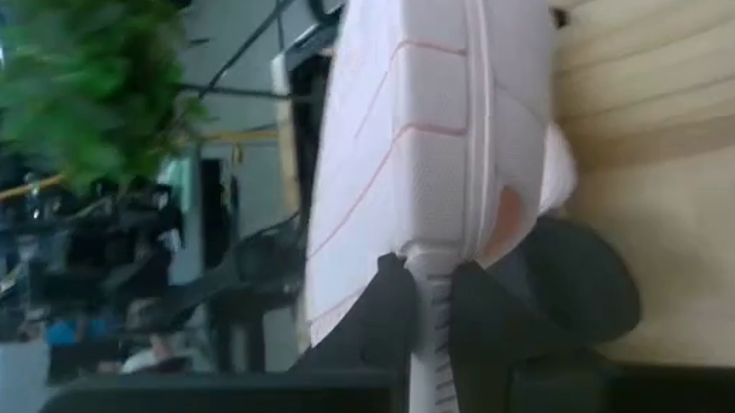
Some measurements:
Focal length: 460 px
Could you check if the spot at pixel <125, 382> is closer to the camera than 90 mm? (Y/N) Y
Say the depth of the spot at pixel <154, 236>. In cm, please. Around 56.1 cm
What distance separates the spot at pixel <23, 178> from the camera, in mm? Around 1123 mm
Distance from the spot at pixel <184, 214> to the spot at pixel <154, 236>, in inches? Around 21.2 in
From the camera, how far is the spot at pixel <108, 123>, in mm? Around 374 mm
